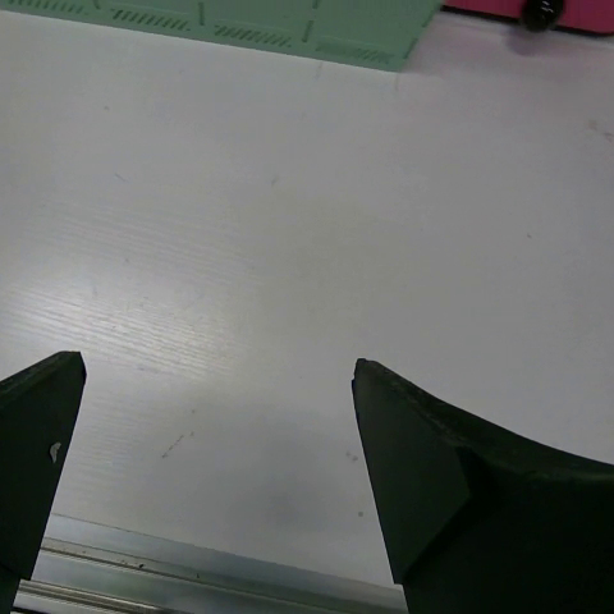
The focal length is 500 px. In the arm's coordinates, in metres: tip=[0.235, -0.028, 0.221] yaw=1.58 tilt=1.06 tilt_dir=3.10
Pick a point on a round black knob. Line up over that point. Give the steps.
Round black knob: at (532, 18)
Spot straight below the gripper: (200, 387)
Offset right in the image: about 0.249 m
Offset up in the image: about 0.283 m
Image right, in the arm's axes = (cos(yaw), sin(yaw)) = (cos(1.58), sin(1.58)) = (-0.009, 1.000)
Image up, in the arm's axes = (-sin(yaw), cos(yaw)) = (-1.000, -0.009)
Move = offset right * image right + offset up * image up = 0.249 * (-0.009, 1.000) + 0.283 * (-1.000, -0.009) = (-0.285, 0.246) m
Goal = tip + move = (0.235, -0.028) + (-0.285, 0.246) = (-0.050, 0.218) m
Length of the move = sqrt((-0.285)^2 + 0.246^2) = 0.376 m
Already lined up (within 0.02 m)? 0.376 >= 0.02, so no
